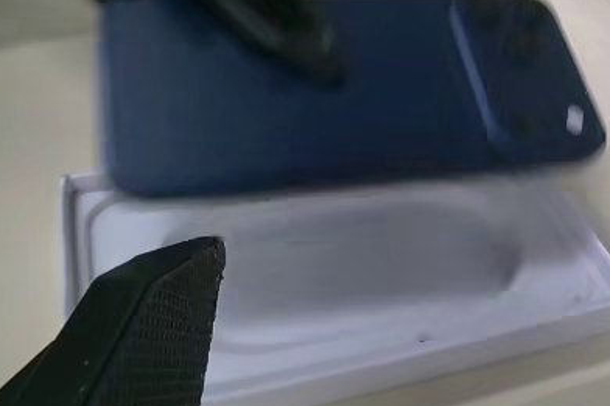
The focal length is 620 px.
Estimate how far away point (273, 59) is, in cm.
18.7
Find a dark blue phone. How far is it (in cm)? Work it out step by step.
Location: (461, 84)
Endpoints: (102, 95), (584, 86)
Size in pixels = √((584 − 102)² + (95 − 86)²) = 482 px
Actual size ≈ 15.5 cm
Distance from the camera = focal length × actual size / size in pixels = 620 × 15.5 / 482 = 19.9 cm
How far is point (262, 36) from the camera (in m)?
0.183
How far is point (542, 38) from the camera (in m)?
0.216
